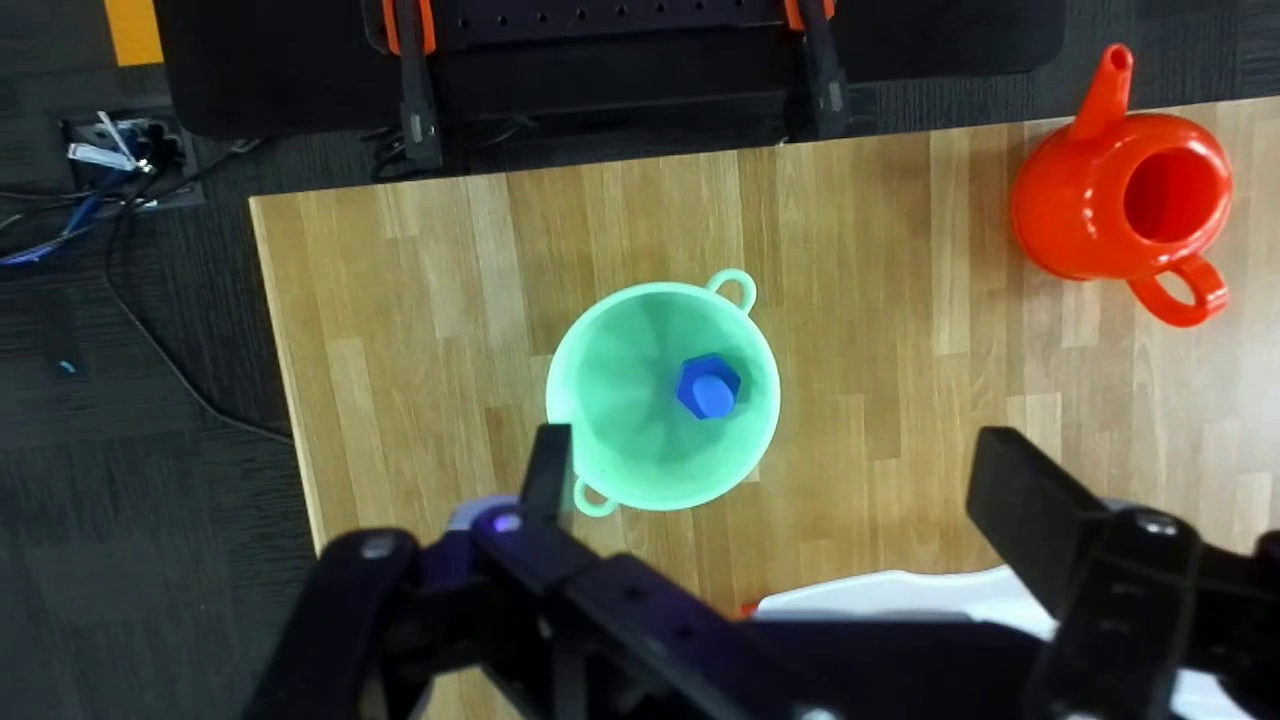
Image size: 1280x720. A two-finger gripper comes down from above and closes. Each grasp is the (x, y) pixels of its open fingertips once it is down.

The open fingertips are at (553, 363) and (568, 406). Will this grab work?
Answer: No

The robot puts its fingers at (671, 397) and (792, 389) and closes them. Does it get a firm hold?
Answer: Yes

